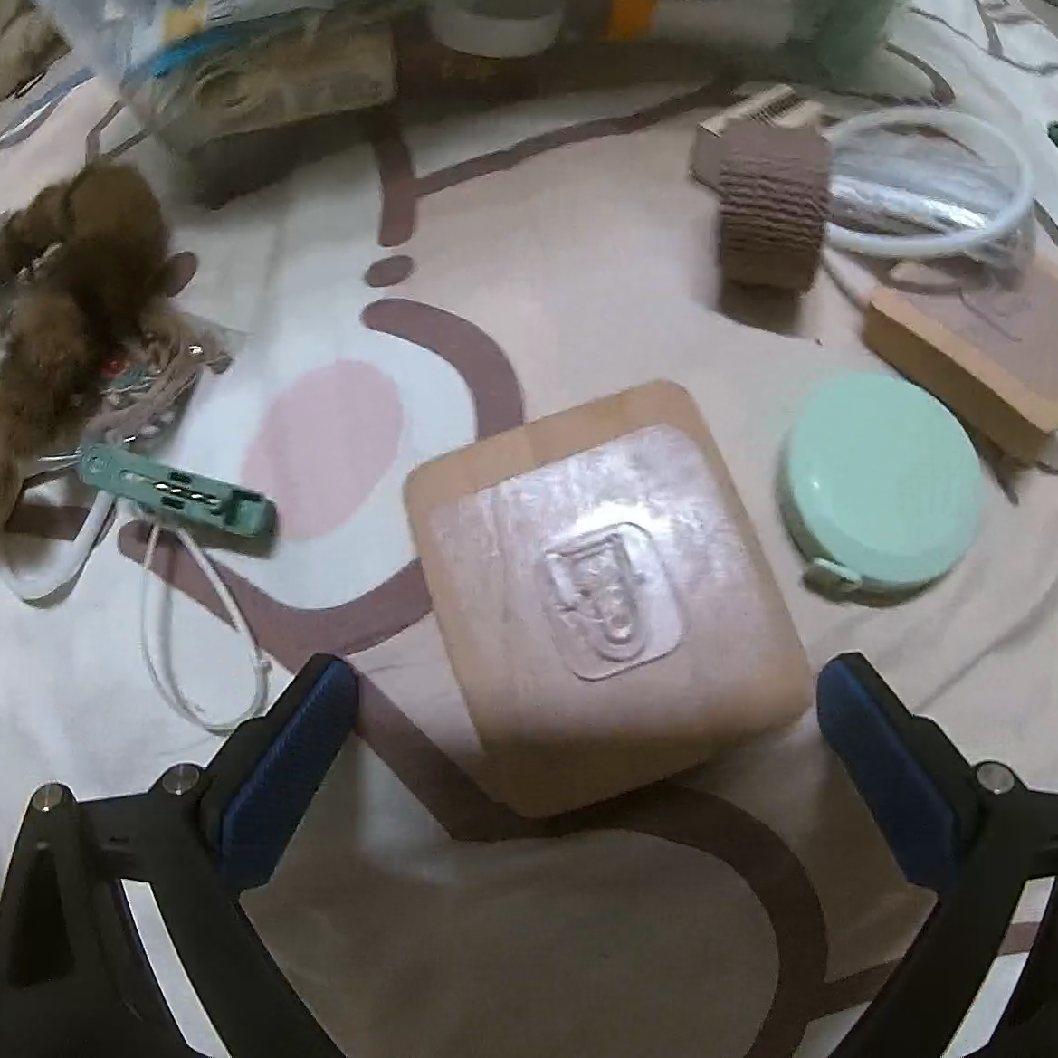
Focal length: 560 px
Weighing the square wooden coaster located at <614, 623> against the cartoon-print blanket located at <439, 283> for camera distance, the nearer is the square wooden coaster.
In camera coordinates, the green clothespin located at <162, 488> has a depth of 4 inches.
